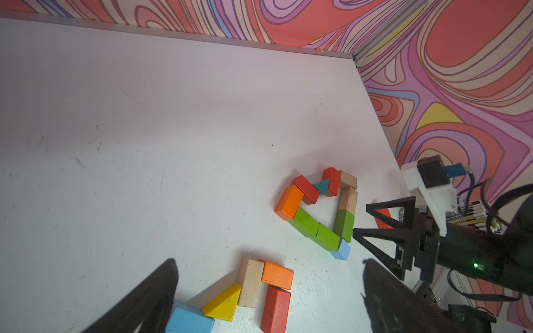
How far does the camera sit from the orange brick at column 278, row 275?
about 31.4 cm
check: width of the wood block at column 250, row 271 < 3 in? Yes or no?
yes
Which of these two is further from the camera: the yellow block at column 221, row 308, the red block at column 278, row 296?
the red block
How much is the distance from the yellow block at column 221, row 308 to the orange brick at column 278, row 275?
about 9.9 cm
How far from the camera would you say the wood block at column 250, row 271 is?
about 29.4 cm
